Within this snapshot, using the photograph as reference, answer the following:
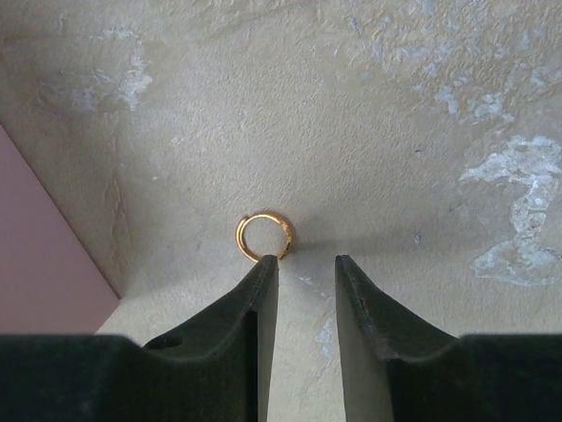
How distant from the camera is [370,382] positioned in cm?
6.5

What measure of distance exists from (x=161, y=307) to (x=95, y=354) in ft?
0.482

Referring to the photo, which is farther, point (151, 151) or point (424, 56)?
point (151, 151)

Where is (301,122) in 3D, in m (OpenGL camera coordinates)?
(0.007, 0.030, -0.143)

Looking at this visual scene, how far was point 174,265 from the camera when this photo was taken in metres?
0.167

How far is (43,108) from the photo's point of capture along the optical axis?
0.498ft

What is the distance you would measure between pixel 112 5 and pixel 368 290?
0.394 feet

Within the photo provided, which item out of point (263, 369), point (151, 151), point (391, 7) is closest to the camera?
point (263, 369)

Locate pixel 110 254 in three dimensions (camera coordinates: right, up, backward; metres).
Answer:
(-0.067, -0.017, -0.169)

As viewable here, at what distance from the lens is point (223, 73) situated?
0.461 feet

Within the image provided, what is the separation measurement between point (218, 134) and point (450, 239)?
9.3 cm

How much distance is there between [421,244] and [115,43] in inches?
5.01

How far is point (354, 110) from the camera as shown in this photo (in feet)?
0.457

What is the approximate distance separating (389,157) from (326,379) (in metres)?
0.100

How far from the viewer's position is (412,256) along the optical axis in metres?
0.154

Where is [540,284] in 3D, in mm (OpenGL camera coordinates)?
(100, -28, -152)

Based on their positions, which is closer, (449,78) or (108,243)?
(449,78)

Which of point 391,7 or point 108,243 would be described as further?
point 108,243

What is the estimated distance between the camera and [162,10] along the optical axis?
136 millimetres

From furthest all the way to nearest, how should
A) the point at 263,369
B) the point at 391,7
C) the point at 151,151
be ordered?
the point at 151,151, the point at 391,7, the point at 263,369

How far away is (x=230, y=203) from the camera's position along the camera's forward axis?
0.510 ft

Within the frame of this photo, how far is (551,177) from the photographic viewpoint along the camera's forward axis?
0.453 ft

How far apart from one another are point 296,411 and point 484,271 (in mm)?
104
